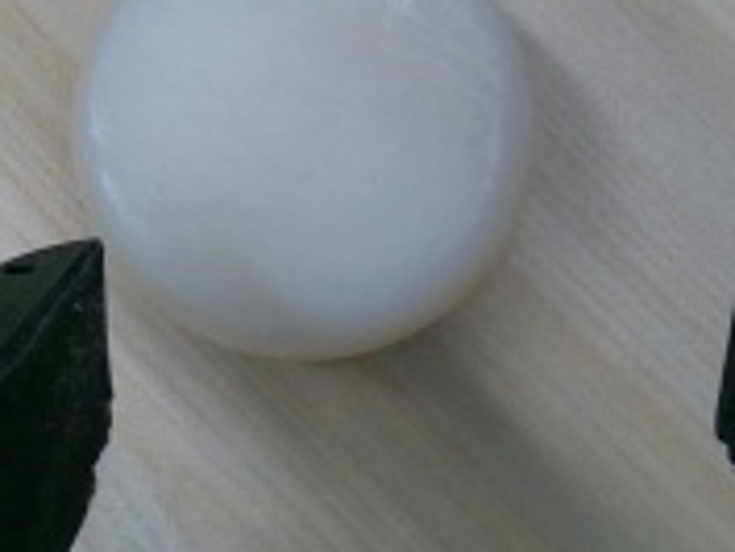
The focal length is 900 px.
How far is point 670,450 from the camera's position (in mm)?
152

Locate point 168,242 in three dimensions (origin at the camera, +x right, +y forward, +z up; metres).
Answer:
(-0.026, 0.118, 0.004)

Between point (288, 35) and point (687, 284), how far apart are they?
0.080m

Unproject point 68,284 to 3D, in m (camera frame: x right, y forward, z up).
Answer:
(-0.029, 0.088, -0.001)

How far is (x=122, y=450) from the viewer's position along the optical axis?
150 millimetres

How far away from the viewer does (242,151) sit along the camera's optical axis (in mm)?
118

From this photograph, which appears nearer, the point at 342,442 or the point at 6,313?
the point at 6,313

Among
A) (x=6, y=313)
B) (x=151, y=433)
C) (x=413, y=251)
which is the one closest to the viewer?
(x=6, y=313)

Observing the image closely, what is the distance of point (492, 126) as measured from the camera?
0.397ft

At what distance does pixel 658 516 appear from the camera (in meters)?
0.152

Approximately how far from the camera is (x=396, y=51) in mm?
120

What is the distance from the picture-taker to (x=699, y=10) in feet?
0.515

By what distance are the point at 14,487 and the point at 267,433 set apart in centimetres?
7.8

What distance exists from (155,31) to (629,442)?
0.099 meters

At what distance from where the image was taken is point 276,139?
0.119m

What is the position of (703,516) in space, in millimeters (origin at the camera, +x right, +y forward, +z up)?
(55, 152, -39)

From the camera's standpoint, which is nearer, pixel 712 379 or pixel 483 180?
pixel 483 180

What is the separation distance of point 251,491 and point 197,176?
59mm

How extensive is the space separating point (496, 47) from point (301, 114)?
0.092 feet

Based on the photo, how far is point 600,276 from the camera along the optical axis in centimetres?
15.4

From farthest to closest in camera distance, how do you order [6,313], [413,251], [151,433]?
[151,433]
[413,251]
[6,313]

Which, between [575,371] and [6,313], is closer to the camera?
[6,313]
